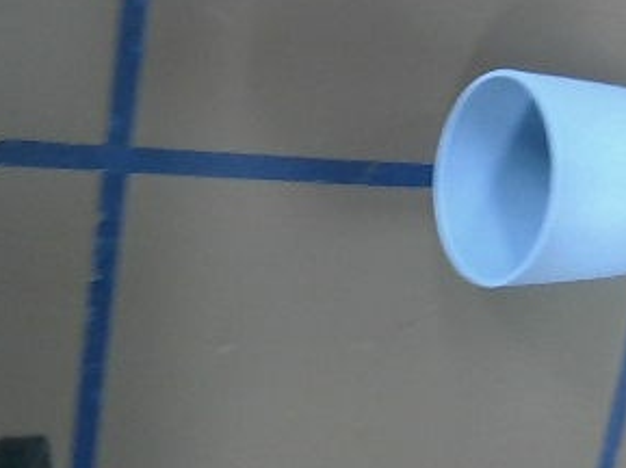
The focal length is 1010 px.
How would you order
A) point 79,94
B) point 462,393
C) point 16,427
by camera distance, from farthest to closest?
1. point 462,393
2. point 16,427
3. point 79,94

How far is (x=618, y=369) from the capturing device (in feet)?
1.507

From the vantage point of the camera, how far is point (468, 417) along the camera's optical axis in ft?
1.451

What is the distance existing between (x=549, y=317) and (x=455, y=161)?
9.6 cm

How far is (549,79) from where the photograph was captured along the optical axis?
0.356m

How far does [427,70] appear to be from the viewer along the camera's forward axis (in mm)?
393

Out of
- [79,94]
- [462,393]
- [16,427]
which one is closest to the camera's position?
[79,94]

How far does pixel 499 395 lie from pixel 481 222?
9.6 centimetres

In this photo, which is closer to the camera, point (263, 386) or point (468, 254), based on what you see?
point (468, 254)

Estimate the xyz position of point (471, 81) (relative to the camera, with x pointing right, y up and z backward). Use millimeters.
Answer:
(62, 60, -400)

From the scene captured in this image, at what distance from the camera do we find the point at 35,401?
38.2 cm

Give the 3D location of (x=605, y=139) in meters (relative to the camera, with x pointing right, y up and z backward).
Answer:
(0.098, 0.032, -0.342)

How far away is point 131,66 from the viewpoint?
0.358 m

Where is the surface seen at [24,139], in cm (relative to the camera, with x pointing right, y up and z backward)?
(-10.2, 3.3, -35.5)

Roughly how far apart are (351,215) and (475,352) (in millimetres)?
86

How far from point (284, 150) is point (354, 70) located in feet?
0.132

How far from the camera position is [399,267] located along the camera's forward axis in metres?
0.413

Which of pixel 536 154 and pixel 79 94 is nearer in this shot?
pixel 79 94

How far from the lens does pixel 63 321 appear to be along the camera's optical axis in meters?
0.377

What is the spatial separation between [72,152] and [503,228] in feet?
0.533

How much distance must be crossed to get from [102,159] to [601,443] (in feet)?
0.859

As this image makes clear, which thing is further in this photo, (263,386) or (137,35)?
(263,386)

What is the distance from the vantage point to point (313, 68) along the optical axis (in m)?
0.379
